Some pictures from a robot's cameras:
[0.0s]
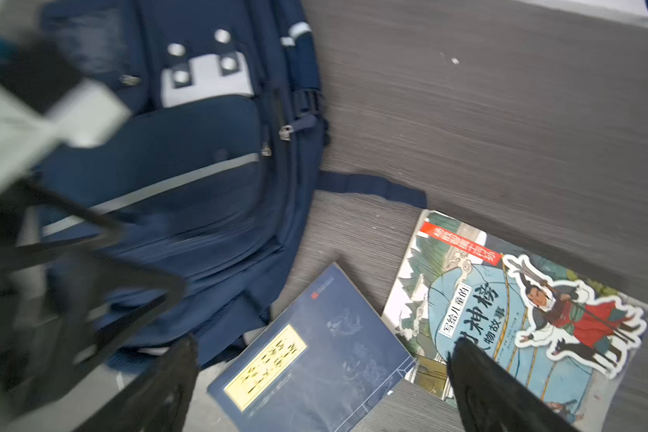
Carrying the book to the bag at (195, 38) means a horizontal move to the left in the frame.
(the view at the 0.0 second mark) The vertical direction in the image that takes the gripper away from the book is up.
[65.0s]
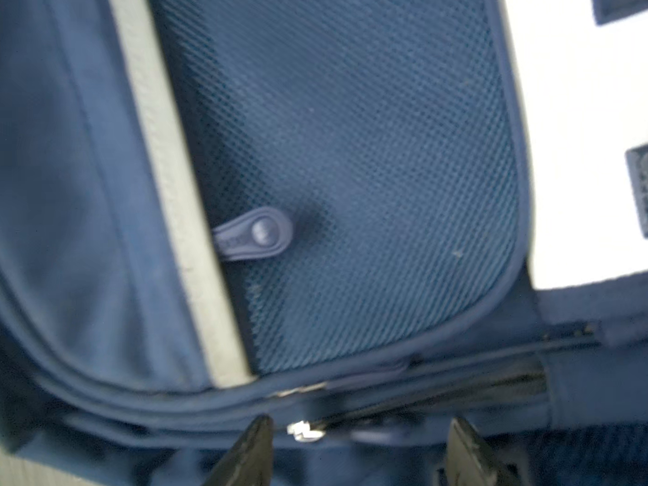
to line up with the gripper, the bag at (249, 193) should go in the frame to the right.
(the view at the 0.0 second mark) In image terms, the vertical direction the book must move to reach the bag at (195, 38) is up.
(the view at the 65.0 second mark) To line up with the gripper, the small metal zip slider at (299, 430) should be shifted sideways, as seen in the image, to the right.
